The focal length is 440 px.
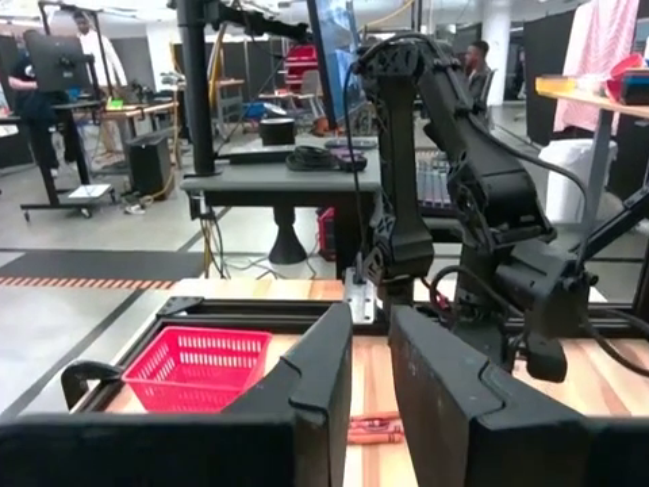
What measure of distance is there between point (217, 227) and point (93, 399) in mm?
713

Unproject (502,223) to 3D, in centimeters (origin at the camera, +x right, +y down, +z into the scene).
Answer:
(17.0, -1.9, 41.4)

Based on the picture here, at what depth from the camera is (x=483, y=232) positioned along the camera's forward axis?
0.41m

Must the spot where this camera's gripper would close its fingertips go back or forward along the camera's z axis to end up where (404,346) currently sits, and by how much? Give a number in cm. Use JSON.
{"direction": "back", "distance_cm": 2.0}

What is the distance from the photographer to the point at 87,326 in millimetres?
2303

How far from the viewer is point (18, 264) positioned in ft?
10.15

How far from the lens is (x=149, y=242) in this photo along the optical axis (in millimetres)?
3335

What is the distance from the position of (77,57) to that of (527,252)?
4.52m

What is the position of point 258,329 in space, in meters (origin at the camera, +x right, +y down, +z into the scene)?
(-0.101, 0.132, 0.677)

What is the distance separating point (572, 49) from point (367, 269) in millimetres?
4552

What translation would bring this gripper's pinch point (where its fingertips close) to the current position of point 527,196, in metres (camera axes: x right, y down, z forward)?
(0.184, -0.065, 0.307)

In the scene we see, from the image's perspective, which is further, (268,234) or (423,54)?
(268,234)

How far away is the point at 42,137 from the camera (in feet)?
12.89

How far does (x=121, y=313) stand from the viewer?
240.4 centimetres

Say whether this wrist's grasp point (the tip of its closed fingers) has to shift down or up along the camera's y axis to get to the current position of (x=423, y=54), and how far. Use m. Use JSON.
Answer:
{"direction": "up", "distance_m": 0.227}

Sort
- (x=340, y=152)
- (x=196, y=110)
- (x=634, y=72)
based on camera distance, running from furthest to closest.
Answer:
(x=634, y=72)
(x=340, y=152)
(x=196, y=110)

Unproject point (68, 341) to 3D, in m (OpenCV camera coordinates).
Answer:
(-1.273, 0.487, 2.178)

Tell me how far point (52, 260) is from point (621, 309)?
3.43 m

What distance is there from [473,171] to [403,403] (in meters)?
0.36

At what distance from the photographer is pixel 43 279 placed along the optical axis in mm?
2847

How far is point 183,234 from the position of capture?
3483mm

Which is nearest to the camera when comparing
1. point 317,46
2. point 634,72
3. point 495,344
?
point 495,344

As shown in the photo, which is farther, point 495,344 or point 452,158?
point 452,158

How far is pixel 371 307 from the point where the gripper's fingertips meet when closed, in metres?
0.59

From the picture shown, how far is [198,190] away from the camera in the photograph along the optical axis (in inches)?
39.38

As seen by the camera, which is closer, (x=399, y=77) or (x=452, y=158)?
(x=452, y=158)

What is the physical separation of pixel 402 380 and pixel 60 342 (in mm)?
2507
